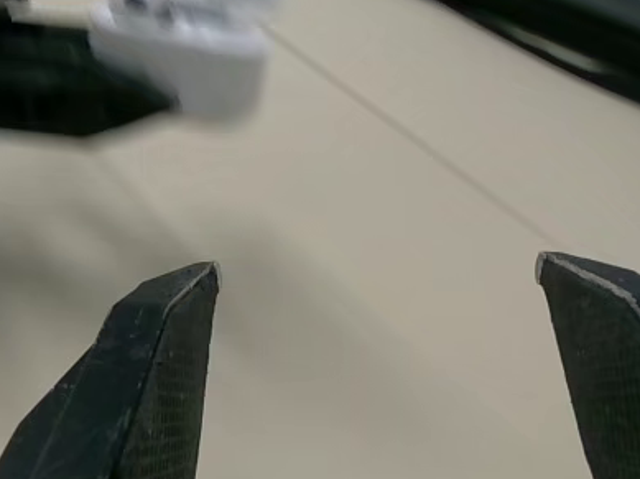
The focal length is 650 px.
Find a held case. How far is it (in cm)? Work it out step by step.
Pixel: (188, 33)
Opposite edges: (96, 8), (268, 45)
Size in the image = √((268 - 96)² + (45 - 8)²) = 176 px
Physical size ≈ 5.0 cm
Distance = focal length · physical size / size in the image = 650 · 5.0 / 176 = 18.5 cm
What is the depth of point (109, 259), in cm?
26.4
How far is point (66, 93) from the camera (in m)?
0.17
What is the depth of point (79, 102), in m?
0.18
